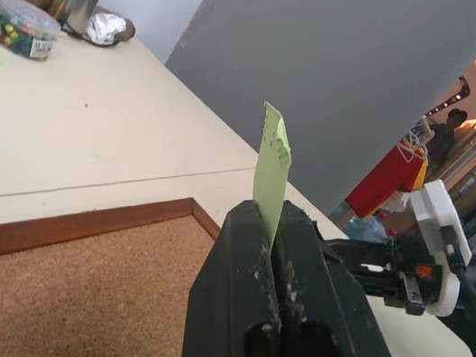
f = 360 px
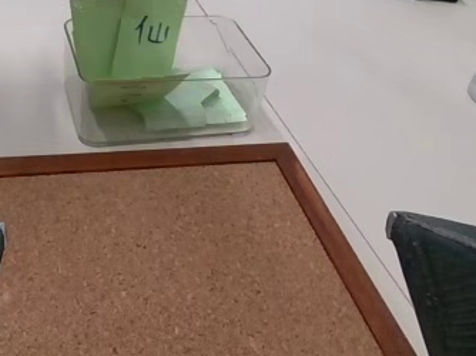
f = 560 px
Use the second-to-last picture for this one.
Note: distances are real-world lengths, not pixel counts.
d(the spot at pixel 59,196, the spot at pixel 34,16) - 24.7 centimetres
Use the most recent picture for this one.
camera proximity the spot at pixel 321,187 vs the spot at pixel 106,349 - the spot at pixel 106,349
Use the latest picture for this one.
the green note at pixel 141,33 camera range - 42.7 centimetres
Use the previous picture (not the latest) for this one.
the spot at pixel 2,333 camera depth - 14.1 centimetres
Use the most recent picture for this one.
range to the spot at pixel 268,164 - 42.2 centimetres
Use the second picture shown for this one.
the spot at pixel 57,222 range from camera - 32.7 centimetres
